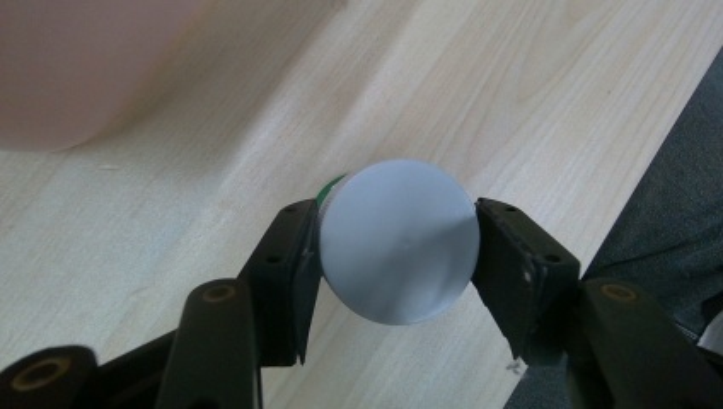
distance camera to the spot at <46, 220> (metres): 0.12
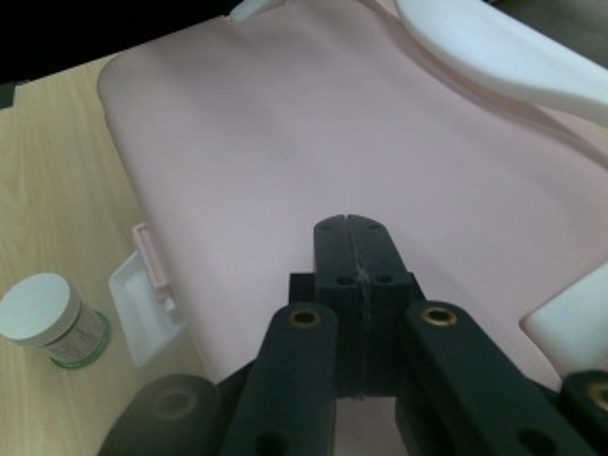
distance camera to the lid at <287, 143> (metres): 0.16
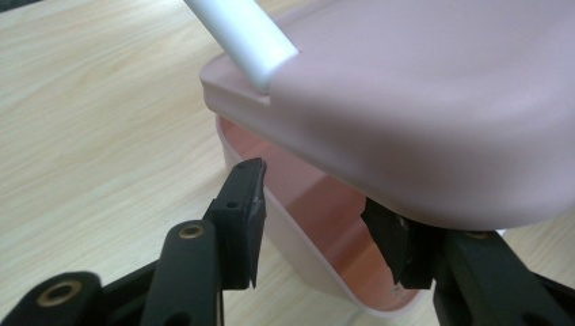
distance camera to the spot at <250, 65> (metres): 0.10
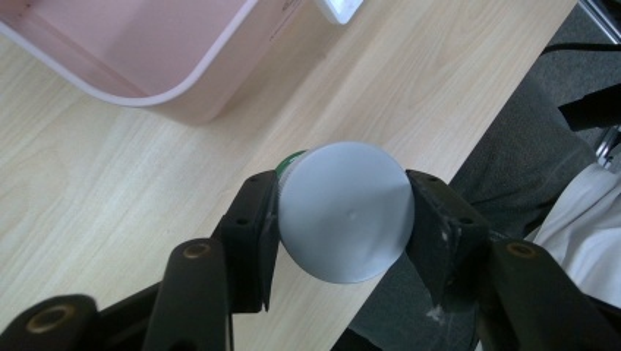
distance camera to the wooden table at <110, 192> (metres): 0.22
